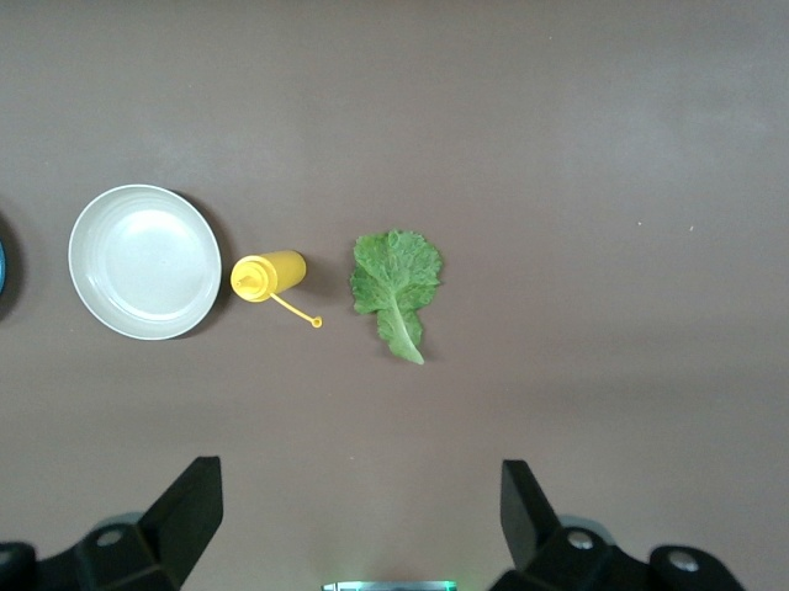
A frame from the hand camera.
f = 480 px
With a horizontal ruler's zero at the left edge of the photo, which has the larger reading, the yellow squeeze bottle seen at (261, 276) or the leaf seen at (396, 282)?
=> the leaf
If the yellow squeeze bottle seen at (261, 276) tows the leaf seen at (396, 282) behind it, which way is the pair heading in the image, right or left?
=> left
Should a planner that only sees the left half of the picture be able to grasp the cream-white plate seen at (143, 251)?
=> yes
In a selfie-style mirrored version of this photo, is the cream-white plate seen at (143, 251) on the left side?
=> no
